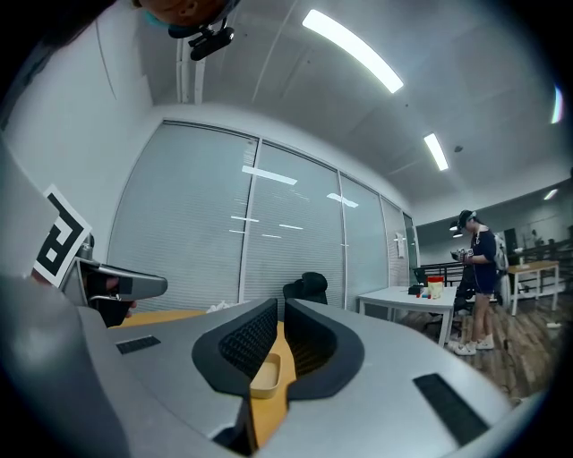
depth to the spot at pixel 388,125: 1.772 meters.
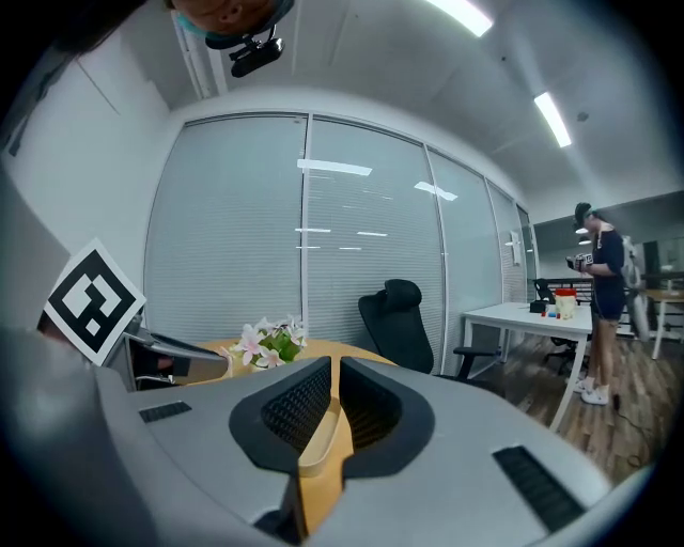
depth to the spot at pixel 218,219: 0.795 meters.
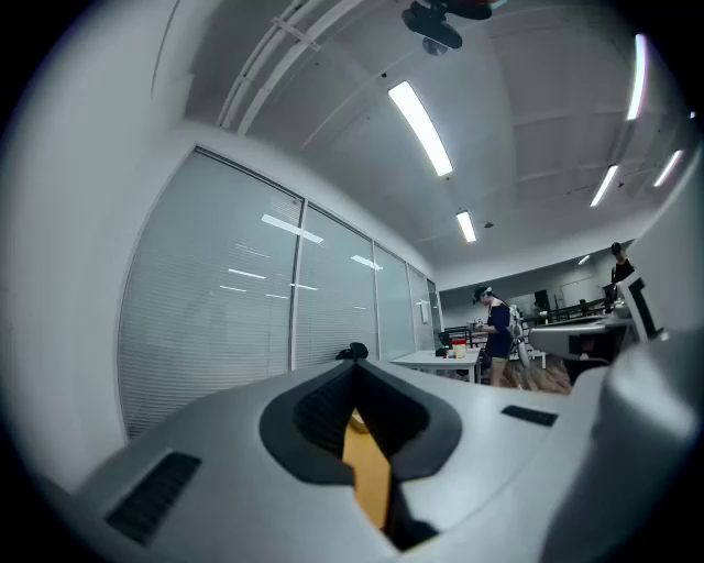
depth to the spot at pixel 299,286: 1.272 meters.
